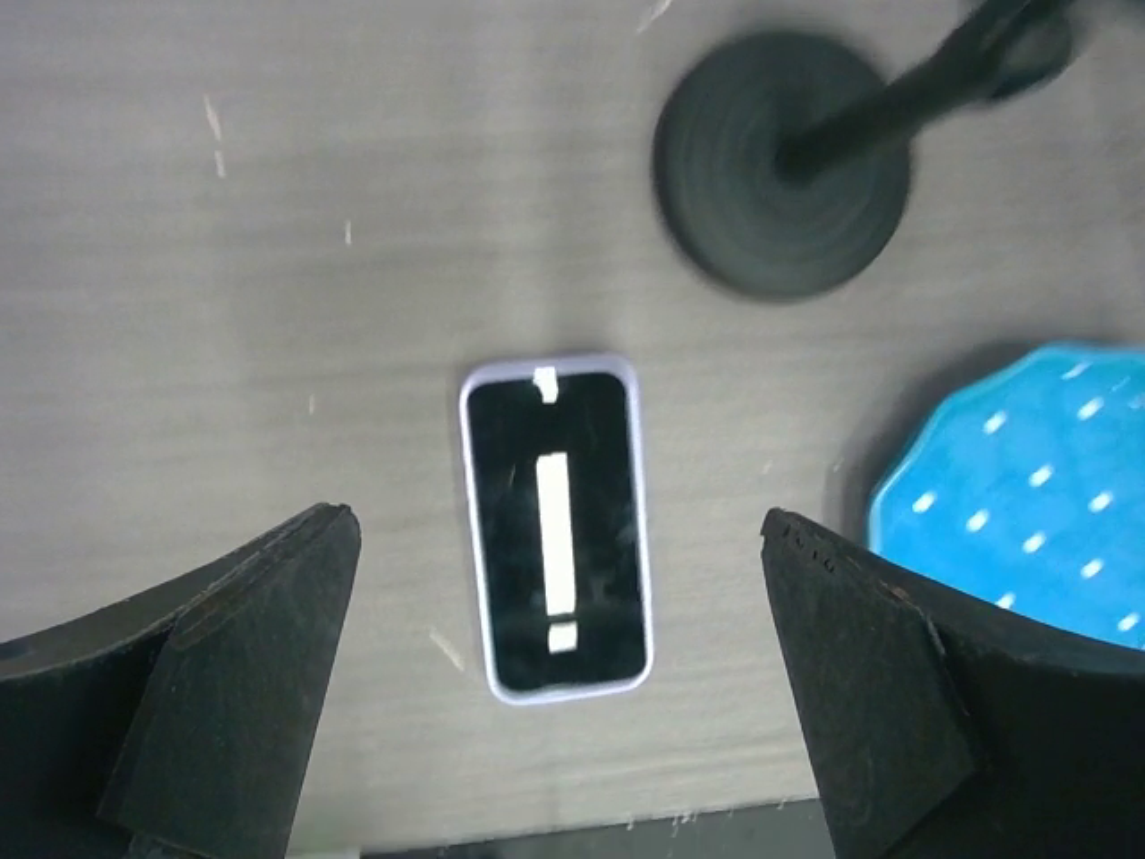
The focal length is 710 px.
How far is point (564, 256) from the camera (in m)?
0.299
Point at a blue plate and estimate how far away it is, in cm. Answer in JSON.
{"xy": [1011, 501], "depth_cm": 32.9}
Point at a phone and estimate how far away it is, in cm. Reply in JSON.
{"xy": [550, 428], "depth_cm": 30.0}
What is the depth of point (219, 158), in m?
0.278
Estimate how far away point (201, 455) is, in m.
0.296
